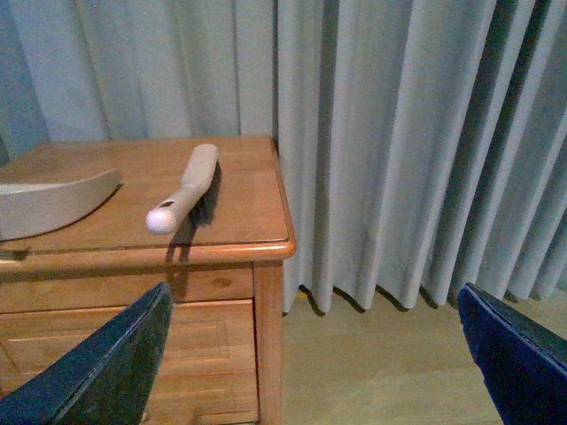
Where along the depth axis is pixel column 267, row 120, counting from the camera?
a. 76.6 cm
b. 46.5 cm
a.
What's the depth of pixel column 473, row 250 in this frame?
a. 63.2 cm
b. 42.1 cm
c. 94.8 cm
c.
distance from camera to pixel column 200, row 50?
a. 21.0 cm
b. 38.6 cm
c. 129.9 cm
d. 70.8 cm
d.
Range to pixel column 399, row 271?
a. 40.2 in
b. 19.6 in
a.
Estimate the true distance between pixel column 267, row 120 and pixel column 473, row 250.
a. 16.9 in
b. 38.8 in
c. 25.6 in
c.
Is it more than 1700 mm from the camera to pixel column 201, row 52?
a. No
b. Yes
a.
